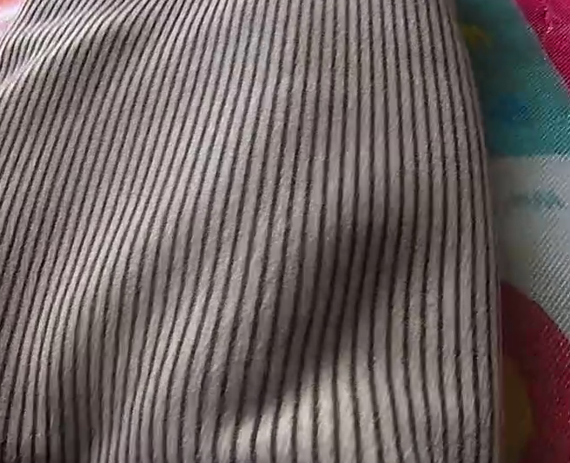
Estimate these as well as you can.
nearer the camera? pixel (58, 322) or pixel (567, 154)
pixel (58, 322)
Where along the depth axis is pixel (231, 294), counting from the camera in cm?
14.4
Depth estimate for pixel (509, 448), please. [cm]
14.3
